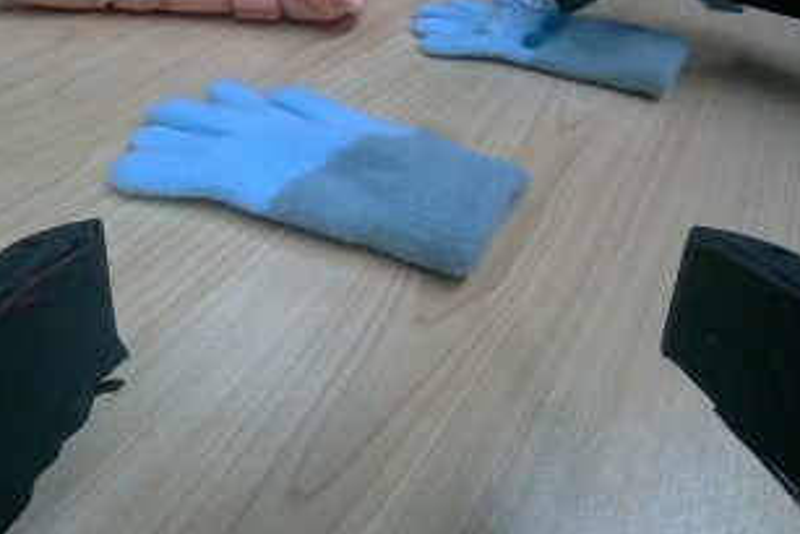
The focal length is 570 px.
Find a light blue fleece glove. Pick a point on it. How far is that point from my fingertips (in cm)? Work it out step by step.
Where the fingertips would meet: at (384, 262), depth ~ 11.4 cm
Light blue fleece glove: at (618, 56), depth ~ 27.0 cm
Forward = object depth - fingertip depth = 27.0 - 11.4 = 15.6 cm
Right of the fingertips ~ 12.6 cm
Down from the fingertips ~ -8.8 cm
Straight-line distance = sqrt(forward**2 + right**2 + down**2) = sqrt(15.6**2 + 12.6**2 + (-8.8)**2) = 21.9 cm
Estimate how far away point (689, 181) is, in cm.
22.1
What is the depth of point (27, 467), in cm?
7.1
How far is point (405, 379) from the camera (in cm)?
14.5
